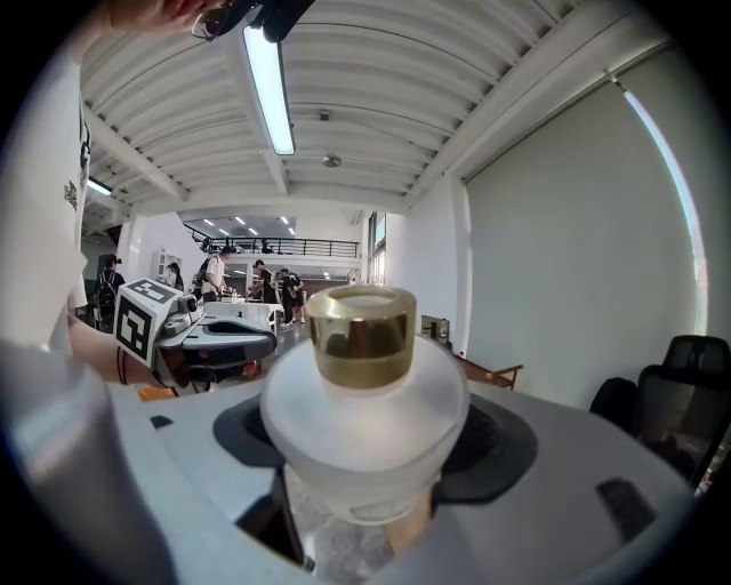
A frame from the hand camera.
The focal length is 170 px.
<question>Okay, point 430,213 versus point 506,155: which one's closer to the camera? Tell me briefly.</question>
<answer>Should be point 506,155.</answer>
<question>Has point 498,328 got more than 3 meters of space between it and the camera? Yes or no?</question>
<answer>No.</answer>
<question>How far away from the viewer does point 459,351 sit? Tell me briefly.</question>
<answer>Its depth is about 1.62 meters.</answer>
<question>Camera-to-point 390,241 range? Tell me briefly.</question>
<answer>I'd estimate 3.90 meters.</answer>
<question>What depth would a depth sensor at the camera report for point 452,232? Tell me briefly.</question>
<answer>1.69 meters from the camera.</answer>
